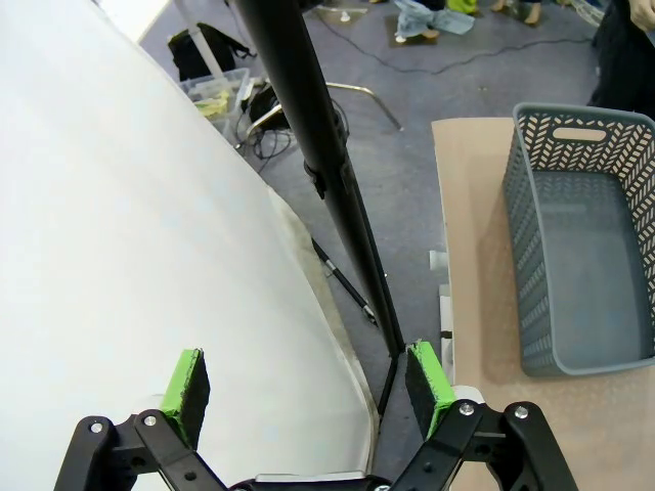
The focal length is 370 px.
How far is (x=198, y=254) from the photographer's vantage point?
60.7 centimetres

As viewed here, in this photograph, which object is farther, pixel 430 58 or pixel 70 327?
pixel 430 58

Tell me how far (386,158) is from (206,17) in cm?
212.7

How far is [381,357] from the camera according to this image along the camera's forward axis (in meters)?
1.27

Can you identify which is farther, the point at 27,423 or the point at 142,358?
the point at 142,358

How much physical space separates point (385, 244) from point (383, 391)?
554 millimetres

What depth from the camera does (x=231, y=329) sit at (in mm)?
577

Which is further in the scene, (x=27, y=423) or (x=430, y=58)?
(x=430, y=58)

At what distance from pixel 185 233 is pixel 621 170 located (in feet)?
2.30

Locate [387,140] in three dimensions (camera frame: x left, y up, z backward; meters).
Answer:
(-0.302, 0.506, -1.616)

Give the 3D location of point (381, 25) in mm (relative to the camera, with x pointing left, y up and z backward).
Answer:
(-371, 1396, -1971)

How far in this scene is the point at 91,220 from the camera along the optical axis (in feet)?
1.22

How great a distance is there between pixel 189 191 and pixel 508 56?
1.88m

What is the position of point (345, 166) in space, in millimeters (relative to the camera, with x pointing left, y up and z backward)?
(-16, 57, -243)

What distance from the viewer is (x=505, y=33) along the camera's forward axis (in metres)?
1.75

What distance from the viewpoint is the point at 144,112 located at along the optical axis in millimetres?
682

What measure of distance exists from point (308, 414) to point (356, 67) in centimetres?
178.7

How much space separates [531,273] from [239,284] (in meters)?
0.52

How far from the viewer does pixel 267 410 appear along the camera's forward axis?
0.55 m

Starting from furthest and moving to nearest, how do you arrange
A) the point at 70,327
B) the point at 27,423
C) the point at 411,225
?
the point at 411,225 > the point at 70,327 > the point at 27,423

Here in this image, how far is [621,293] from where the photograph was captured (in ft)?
1.21

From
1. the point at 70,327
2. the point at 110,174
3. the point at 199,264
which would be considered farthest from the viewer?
the point at 199,264

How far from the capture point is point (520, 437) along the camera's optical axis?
0.08m
